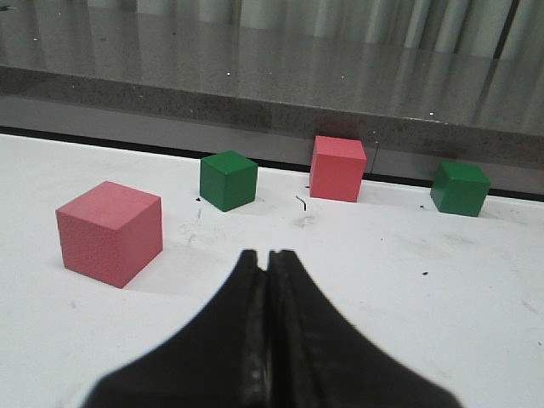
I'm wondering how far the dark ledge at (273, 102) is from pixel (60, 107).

roughly 29.3 cm

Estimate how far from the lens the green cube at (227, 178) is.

roughly 45.4 cm

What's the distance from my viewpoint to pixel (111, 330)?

roughly 31.2 cm

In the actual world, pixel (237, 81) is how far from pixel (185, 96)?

roughly 9.5 cm

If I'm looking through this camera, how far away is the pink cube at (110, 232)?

roughly 32.6 cm

